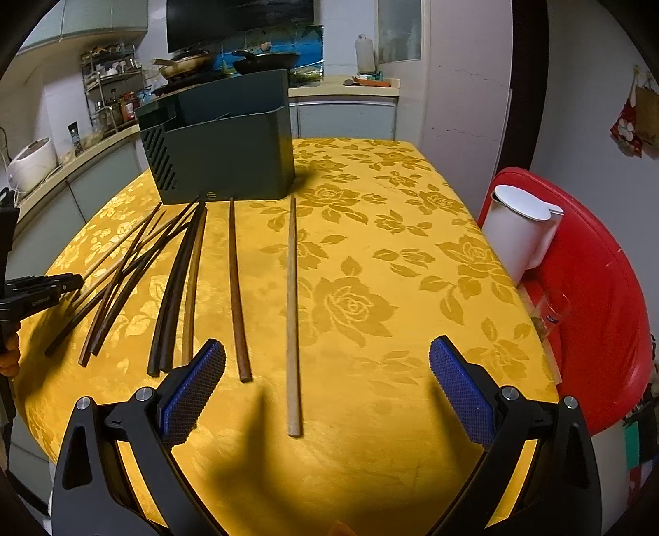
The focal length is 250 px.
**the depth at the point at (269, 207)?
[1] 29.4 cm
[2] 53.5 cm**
[1]

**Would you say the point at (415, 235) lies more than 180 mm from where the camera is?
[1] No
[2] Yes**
[2]

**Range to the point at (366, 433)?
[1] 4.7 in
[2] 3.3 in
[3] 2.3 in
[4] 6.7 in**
[1]

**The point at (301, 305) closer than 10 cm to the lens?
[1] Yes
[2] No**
[2]

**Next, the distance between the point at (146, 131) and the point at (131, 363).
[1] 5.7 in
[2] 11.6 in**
[2]

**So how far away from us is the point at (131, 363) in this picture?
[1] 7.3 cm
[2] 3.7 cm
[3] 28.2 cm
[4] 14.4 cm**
[4]

